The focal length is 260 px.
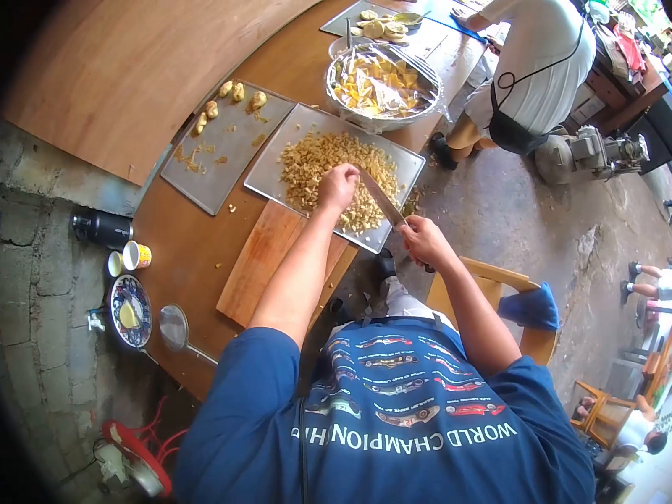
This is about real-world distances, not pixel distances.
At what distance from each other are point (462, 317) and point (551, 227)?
5.823 ft

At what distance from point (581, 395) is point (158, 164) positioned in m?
3.512

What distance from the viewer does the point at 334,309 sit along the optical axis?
1.456m

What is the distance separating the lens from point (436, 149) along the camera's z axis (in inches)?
59.35

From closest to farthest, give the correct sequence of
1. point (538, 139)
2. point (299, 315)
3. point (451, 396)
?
point (451, 396) → point (299, 315) → point (538, 139)

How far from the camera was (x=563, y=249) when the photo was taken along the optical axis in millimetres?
1458

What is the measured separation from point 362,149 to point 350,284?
3.107 feet

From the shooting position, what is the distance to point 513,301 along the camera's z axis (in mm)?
905

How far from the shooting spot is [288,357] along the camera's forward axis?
1.010 ft

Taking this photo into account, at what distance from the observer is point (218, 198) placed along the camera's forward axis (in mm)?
750

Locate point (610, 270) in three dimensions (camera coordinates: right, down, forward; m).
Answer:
(2.749, 0.190, 1.480)

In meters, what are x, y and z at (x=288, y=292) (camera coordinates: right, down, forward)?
(-0.073, 0.061, 0.387)

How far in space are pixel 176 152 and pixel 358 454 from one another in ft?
3.386

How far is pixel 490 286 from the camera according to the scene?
1.012m

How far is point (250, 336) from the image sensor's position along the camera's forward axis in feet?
1.085

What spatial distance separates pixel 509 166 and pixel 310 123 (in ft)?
4.864

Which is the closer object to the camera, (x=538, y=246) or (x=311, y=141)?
(x=311, y=141)

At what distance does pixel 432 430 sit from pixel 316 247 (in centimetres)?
34.7

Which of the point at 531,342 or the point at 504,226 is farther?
the point at 504,226

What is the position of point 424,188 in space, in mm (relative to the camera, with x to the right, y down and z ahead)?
(549, -403, 1524)

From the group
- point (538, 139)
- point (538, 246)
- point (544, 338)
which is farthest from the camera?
point (538, 246)

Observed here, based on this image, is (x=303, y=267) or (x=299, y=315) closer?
(x=299, y=315)

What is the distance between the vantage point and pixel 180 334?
2.227 feet
